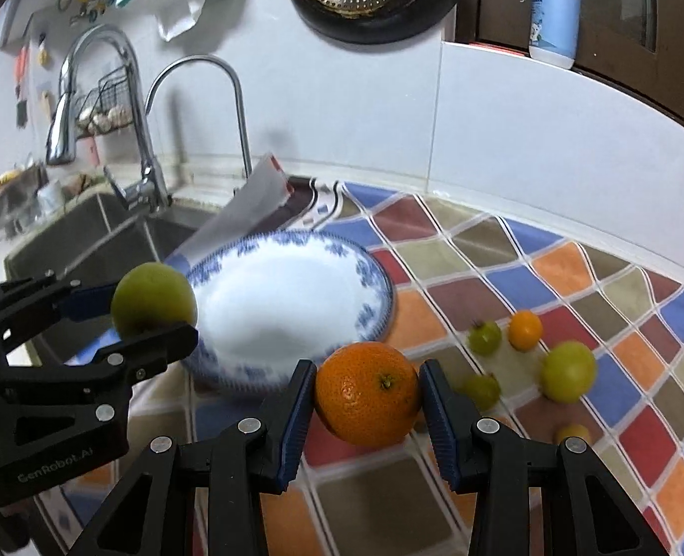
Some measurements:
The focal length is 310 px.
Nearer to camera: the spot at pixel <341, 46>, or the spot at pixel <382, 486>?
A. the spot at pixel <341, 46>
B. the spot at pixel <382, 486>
B.
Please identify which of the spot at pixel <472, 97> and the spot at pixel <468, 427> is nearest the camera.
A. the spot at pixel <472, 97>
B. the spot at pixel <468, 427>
B.
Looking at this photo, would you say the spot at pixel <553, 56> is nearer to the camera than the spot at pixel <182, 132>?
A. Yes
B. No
A.
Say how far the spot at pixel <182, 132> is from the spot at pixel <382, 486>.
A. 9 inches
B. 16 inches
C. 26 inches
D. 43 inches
C.
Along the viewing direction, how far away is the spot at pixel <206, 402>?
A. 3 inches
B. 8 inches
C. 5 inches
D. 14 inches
B.
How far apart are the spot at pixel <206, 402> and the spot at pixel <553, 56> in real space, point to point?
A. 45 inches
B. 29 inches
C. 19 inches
C.
